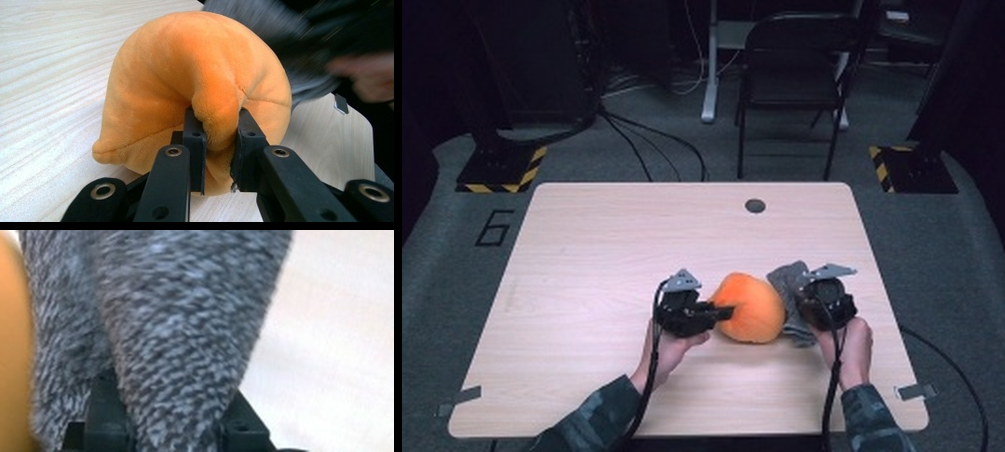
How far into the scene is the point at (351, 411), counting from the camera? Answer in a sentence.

The point at (351, 411) is at a depth of 21.2 centimetres.

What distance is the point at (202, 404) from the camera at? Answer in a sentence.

The camera depth at the point at (202, 404) is 7.8 centimetres.

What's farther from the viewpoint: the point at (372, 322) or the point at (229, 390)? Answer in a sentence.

Comparing the point at (229, 390) and the point at (372, 322), the more distant object is the point at (372, 322).

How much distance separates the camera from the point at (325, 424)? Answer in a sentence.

The distance between the lens and the point at (325, 424) is 20.5 centimetres.

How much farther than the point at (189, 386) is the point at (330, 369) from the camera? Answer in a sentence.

Compared with the point at (189, 386), the point at (330, 369) is farther from the lens by 14.3 centimetres.

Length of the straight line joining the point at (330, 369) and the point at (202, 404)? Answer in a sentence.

The 3D distance between the point at (330, 369) and the point at (202, 404) comes to 15.7 centimetres.

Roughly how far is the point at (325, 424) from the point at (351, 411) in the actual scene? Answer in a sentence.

The estimated distance from the point at (351, 411) to the point at (325, 424) is 1.6 centimetres.

